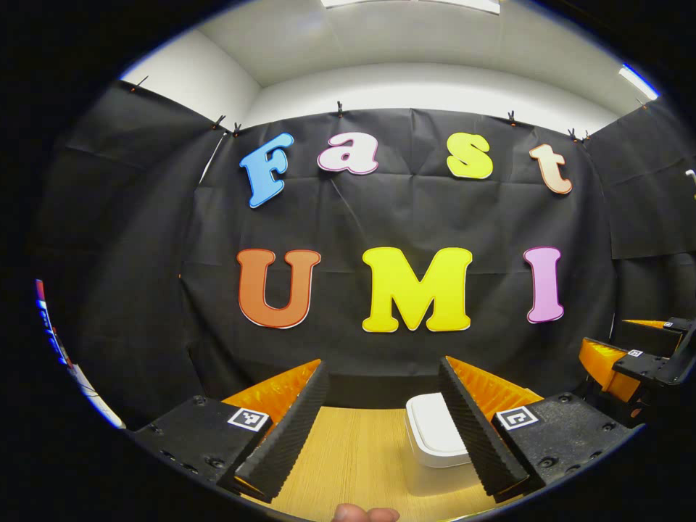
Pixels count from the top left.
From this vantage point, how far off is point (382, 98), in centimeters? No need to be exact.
78 centimeters

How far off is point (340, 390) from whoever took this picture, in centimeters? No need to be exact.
67 centimeters

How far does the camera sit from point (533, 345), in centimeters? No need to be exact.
55 centimeters

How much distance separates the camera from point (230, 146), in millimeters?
832 millimeters

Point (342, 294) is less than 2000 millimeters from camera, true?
yes

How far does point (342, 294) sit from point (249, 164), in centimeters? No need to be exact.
69 centimeters

